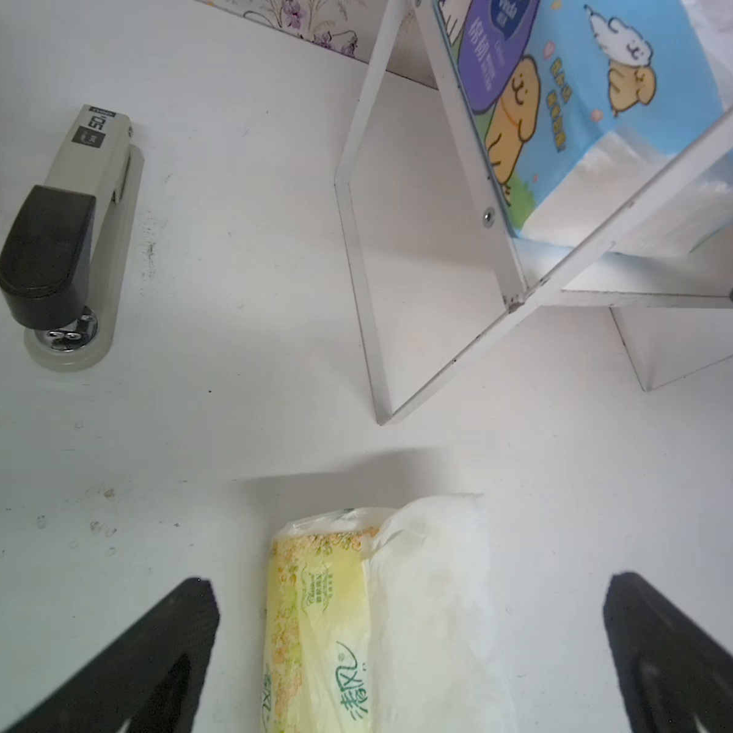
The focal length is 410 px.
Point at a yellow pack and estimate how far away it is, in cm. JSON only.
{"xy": [324, 603], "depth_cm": 19.4}
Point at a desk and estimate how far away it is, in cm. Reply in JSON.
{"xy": [216, 413], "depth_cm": 24.3}
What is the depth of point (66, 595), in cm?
18.8
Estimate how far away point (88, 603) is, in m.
0.191
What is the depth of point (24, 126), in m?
0.262
